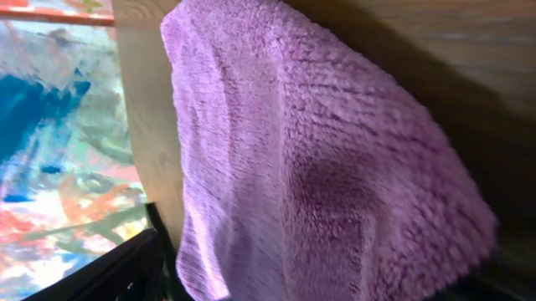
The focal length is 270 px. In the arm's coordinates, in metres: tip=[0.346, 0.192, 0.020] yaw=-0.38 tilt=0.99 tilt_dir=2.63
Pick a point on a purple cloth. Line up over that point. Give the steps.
Purple cloth: at (339, 214)
Where the gripper would land: (317, 226)
Gap right in the picture ≈ 0.008 m
Gap up in the picture ≈ 0.010 m
Picture right, in the arm's axes = (cos(yaw), sin(yaw)) = (cos(-0.38), sin(-0.38)) = (0.929, -0.371)
Picture up, in the arm's axes = (-sin(yaw), cos(yaw)) = (0.371, 0.929)
Move = gap right × picture right + gap up × picture up = 0.008 × (0.929, -0.371) + 0.010 × (0.371, 0.929) = (0.011, 0.006) m
Goal = tip + move = (0.346, 0.192) + (0.011, 0.006) = (0.357, 0.198) m
Length of the move = √(0.011² + 0.006²) = 0.013 m
Lined up to begin with (within 0.02 m)? 0.013 < 0.02, so yes
